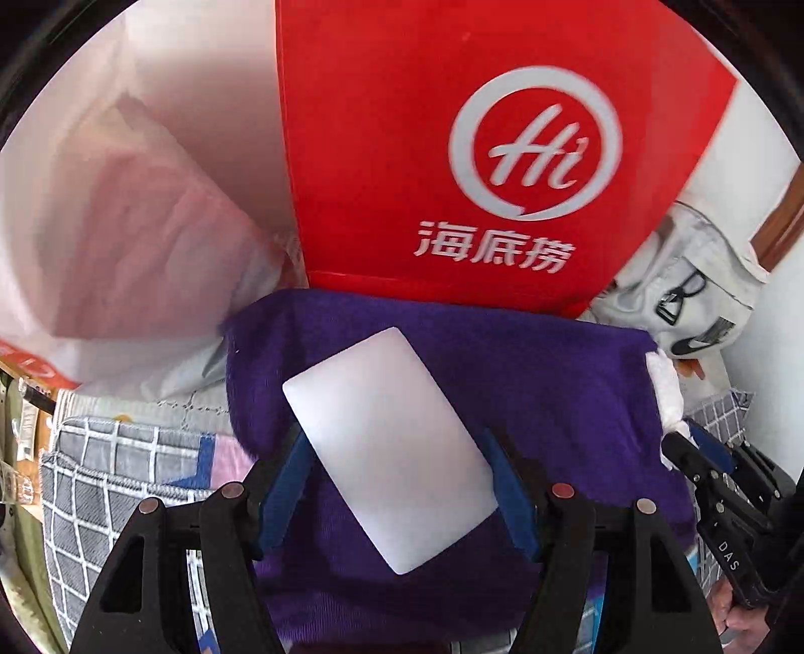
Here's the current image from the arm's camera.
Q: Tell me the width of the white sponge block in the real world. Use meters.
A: 0.050
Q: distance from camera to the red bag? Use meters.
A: 0.111
